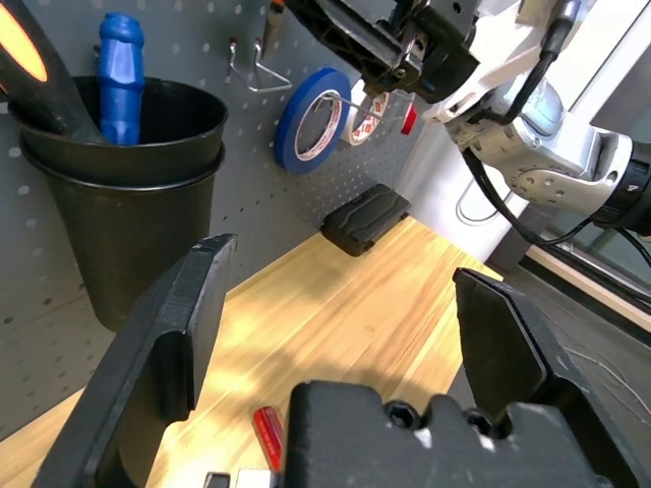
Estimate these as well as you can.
<question>Which one is less deep in the scene, pixel (482,238) or the bare hook at (254,71)?
(A) pixel (482,238)
(B) the bare hook at (254,71)</question>
<answer>B</answer>
<question>Guess how far pixel (24,403) is from the lens.
(A) 31.2 cm
(B) 48.8 cm</question>
<answer>A</answer>
<question>Pixel (536,414) is how far from the camera?
(A) 6.7 cm
(B) 52.1 cm
(C) 13.2 cm
(D) 26.3 cm</question>
<answer>A</answer>
